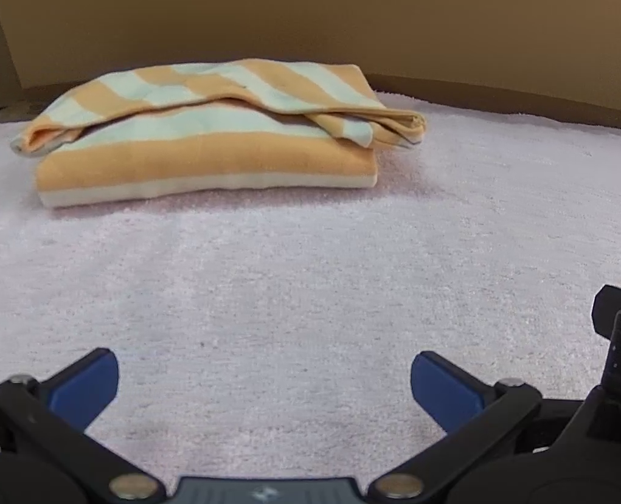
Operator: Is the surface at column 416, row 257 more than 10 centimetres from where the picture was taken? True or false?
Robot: True.
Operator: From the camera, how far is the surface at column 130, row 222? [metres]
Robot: Around 0.249 metres.
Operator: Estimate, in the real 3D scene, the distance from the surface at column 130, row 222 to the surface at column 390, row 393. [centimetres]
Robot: Around 17.1 centimetres.
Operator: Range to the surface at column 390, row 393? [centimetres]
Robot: Around 17.8 centimetres.
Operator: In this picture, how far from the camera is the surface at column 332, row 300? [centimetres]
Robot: Around 21.4 centimetres.
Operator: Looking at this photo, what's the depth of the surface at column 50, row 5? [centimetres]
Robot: Around 29.8 centimetres.
